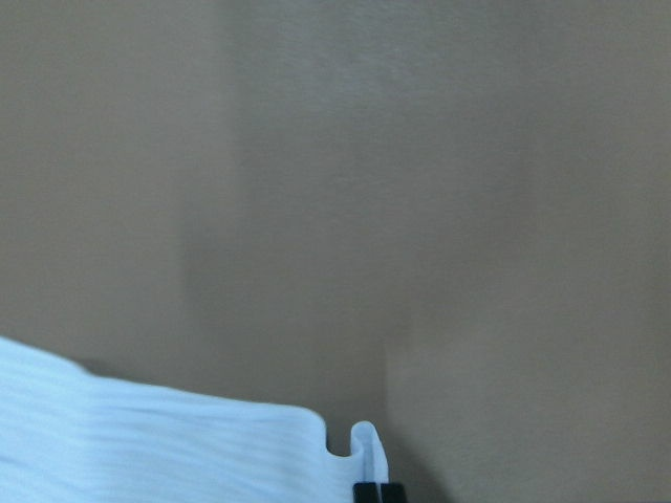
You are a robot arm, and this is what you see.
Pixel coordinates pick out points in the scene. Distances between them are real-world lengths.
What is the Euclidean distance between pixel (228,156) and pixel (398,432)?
12.5 cm
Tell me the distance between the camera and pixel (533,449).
The depth is 18.6 cm.
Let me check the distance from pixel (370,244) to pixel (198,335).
My estimate is 7.7 cm.
